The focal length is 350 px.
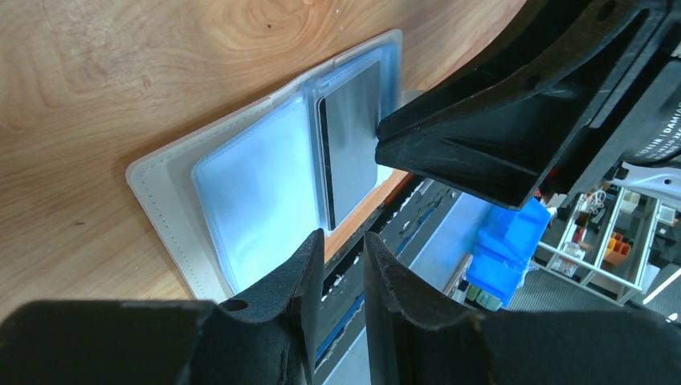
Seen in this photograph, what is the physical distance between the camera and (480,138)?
16.9 centimetres

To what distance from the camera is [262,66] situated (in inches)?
5.27

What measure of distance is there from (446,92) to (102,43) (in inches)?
5.99

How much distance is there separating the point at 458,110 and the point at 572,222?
4989 mm

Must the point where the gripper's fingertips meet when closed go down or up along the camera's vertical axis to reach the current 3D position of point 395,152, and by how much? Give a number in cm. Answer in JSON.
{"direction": "up", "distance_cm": 4.0}

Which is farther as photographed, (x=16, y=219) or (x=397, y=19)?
(x=397, y=19)

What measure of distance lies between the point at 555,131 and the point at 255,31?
133mm

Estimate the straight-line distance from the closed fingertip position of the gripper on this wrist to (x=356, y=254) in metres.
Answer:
0.142

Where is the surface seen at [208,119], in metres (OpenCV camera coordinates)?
(-0.050, -0.027, 0.125)

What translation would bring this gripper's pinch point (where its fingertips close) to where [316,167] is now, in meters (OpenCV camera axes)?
(-0.014, -0.032, 0.027)

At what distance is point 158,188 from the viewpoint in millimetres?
114

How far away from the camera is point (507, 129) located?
16.3cm

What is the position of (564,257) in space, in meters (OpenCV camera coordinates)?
(2.599, 0.739, 4.102)

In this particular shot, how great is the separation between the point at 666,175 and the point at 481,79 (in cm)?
30.9

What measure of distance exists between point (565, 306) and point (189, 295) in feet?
15.840

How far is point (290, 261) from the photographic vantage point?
10.5 centimetres

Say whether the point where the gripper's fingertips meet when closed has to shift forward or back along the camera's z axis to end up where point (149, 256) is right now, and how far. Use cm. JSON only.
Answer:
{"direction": "back", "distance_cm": 2.1}

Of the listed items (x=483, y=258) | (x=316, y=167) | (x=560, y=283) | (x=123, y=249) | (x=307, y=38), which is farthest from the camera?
(x=560, y=283)

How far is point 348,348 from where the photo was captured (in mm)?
352

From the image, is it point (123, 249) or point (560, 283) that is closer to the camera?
point (123, 249)

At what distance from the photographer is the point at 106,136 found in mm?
100

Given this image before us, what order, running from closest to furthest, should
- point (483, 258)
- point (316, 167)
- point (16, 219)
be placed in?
point (16, 219) → point (316, 167) → point (483, 258)

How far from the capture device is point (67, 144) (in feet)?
0.307

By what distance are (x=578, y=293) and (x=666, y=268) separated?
41.95 inches

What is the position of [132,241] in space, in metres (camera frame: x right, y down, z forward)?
(-0.075, 0.016, 0.120)

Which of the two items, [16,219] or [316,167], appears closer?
[16,219]

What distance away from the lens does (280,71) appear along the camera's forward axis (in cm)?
14.2
